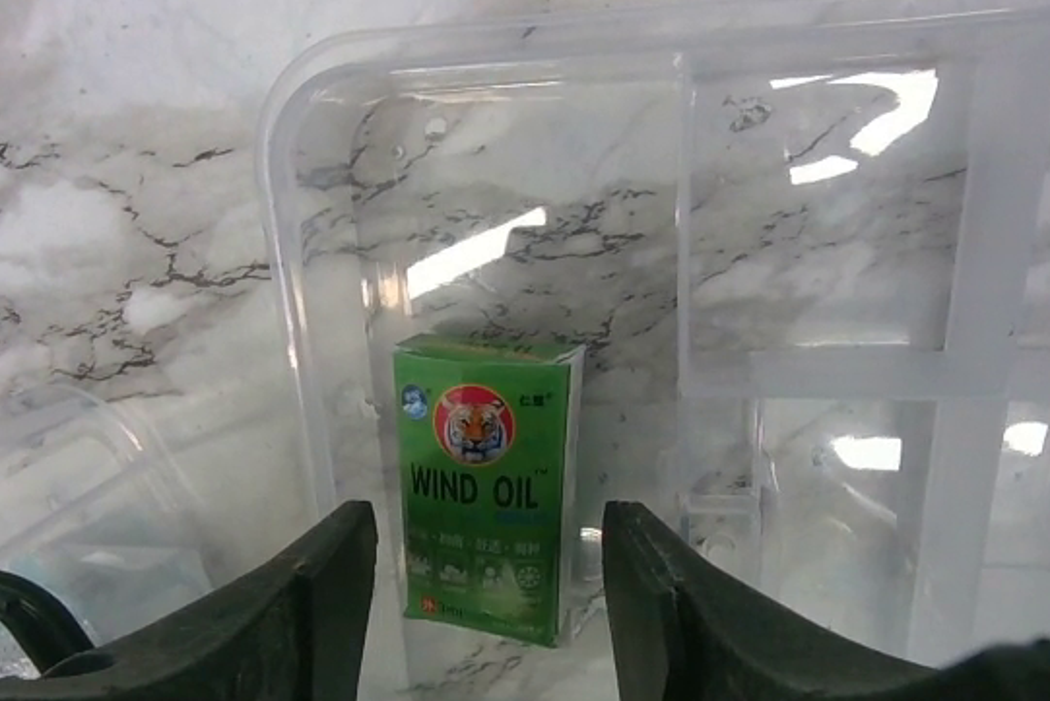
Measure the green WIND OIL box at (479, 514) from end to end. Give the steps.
True size ≈ 5.4 cm
Endpoints: (474, 628), (489, 343)
Size in the image = √((489 − 474)² + (628 − 343)²) = 285 px
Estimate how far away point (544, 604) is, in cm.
14.2
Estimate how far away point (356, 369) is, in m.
0.17
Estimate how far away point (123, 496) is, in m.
0.19
